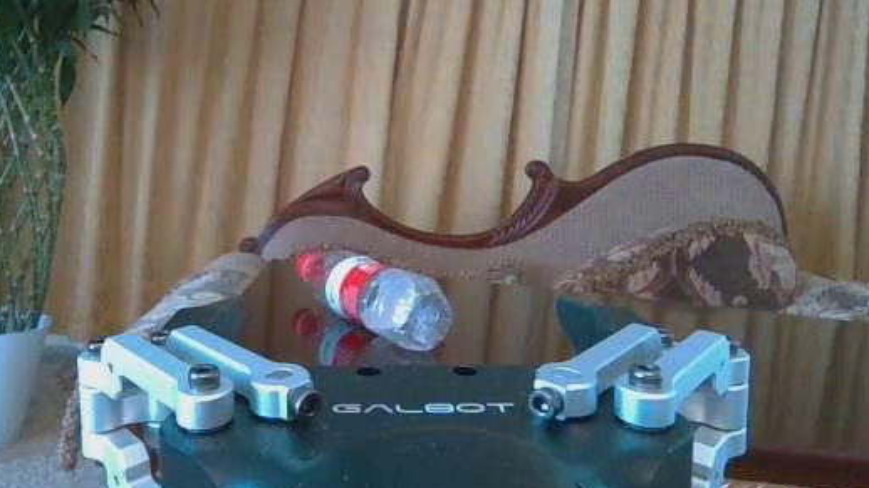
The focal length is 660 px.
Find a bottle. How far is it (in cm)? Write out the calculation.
Position in the image: (401, 306)
Edges: (362, 325), (382, 266)
Size in pixels = √((382 - 362)² + (325 - 266)²) = 62 px
True size ≈ 5.5 cm
Distance = focal length × true size / size in pixels = 660 × 5.5 / 62 = 58.5 cm
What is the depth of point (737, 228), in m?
1.821
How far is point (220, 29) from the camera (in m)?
2.574
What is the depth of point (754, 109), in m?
2.609
